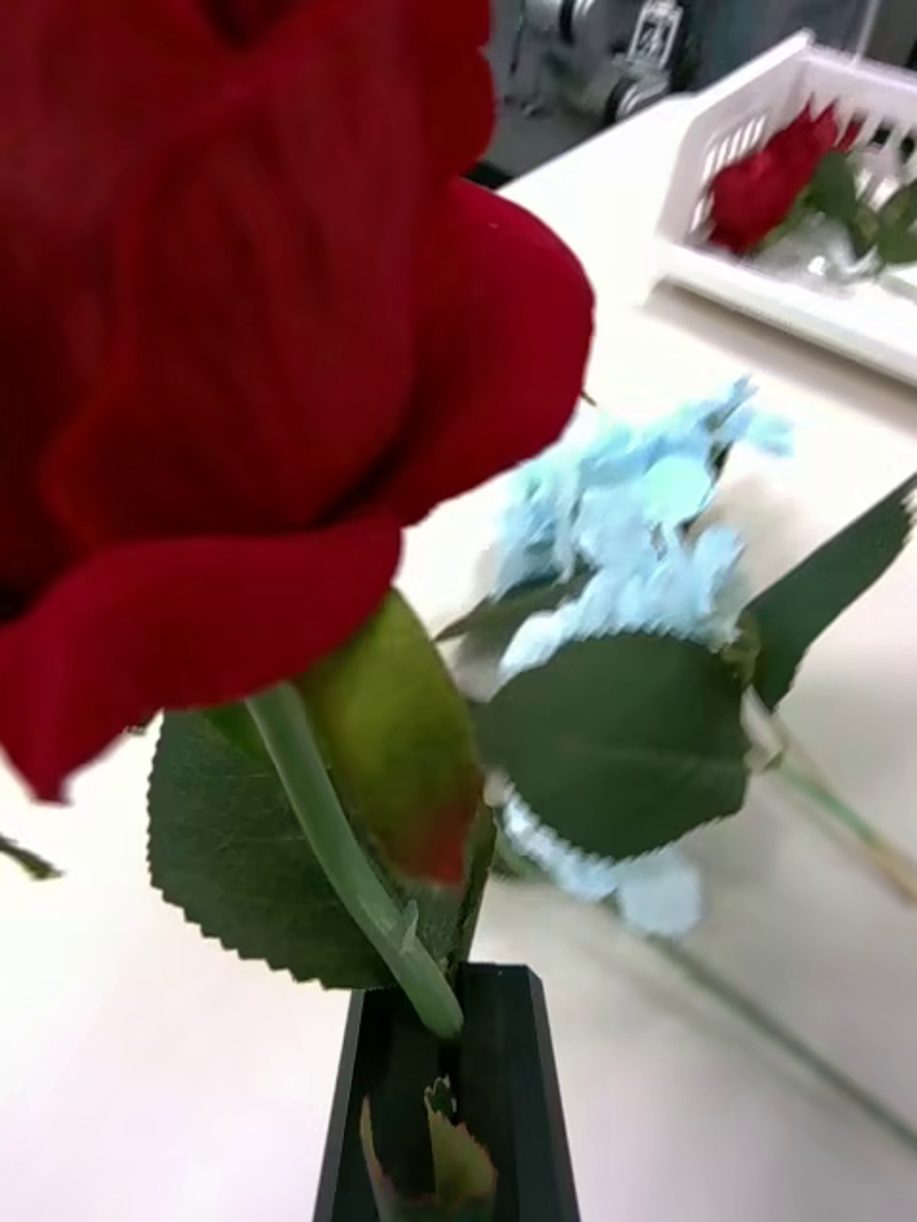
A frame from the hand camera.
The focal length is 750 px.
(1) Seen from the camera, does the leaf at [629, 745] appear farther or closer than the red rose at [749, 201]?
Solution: closer
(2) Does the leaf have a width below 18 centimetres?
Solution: Yes.
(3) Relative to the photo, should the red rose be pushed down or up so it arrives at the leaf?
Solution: down
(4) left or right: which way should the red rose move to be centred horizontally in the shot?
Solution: left
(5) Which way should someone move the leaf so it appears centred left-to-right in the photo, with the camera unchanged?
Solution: left
